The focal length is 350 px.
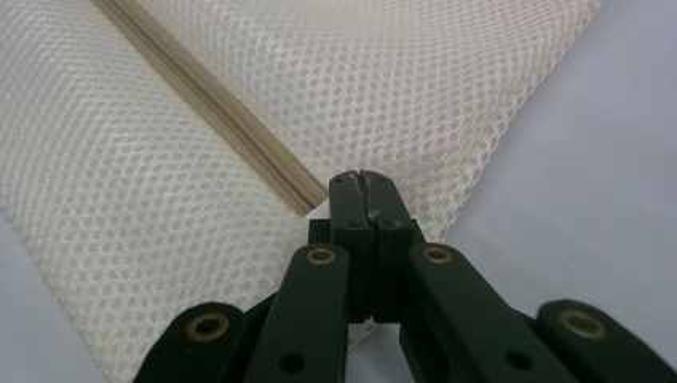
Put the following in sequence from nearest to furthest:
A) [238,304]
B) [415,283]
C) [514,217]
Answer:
[415,283] < [238,304] < [514,217]

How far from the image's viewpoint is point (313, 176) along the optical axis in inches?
4.14

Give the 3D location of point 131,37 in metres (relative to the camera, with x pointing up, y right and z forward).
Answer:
(0.070, -0.093, 0.156)

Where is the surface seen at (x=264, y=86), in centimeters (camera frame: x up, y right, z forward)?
(3.6, -2.6, 12.1)

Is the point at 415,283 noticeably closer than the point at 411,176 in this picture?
Yes

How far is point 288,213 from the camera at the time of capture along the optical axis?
0.098 metres

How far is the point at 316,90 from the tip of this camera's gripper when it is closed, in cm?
4.4

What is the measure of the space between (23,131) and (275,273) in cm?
11.2

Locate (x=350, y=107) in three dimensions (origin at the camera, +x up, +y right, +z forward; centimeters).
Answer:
(2.6, 0.4, 10.9)

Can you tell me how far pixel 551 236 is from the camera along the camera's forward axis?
10.5 centimetres

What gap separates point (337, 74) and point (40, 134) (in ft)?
0.349

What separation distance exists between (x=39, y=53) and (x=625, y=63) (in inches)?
8.95

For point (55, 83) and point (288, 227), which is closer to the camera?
point (288, 227)

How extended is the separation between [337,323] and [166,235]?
0.215 feet

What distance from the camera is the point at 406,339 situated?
0.072 metres

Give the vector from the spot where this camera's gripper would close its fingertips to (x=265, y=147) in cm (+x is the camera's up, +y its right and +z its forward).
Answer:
(2.1, -3.2, 0.0)

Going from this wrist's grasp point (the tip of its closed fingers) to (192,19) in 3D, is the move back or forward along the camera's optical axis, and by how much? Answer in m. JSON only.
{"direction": "forward", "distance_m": 0.033}

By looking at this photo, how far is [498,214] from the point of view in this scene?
0.364ft

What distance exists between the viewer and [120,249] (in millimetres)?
98

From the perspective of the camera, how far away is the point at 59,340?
0.112 m

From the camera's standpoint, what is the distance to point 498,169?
0.118m

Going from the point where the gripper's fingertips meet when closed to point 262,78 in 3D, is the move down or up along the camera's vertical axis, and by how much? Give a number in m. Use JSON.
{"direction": "up", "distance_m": 0.046}

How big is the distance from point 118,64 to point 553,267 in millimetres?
171

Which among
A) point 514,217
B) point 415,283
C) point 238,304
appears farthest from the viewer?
point 514,217

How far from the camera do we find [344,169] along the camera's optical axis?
103 millimetres

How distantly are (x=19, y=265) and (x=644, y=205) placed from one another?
7.88 inches

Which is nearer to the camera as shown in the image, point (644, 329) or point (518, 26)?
point (644, 329)
